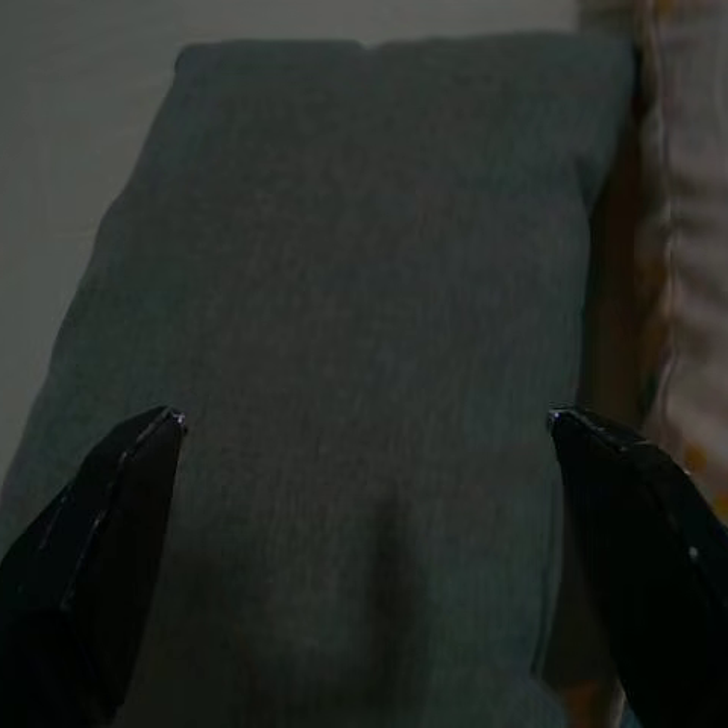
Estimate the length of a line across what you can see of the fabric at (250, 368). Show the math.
True span ≈ 21.2 cm
Edge pixels: (56, 348), (556, 402)
Span in pixels = √((556 − 56)² + (402 − 348)²) = 503 px
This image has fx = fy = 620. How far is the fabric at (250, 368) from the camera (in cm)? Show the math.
Distance = focal length × true span ÷ span in pixels = 620 × 21.2 ÷ 503 = 26.1 cm
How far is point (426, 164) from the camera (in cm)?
27.4
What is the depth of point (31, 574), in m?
0.07
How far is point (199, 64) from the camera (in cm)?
33.8
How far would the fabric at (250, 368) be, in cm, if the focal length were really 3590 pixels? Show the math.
Distance = focal length × true span ÷ span in pixels = 3590 × 21.2 ÷ 503 = 151.3 cm
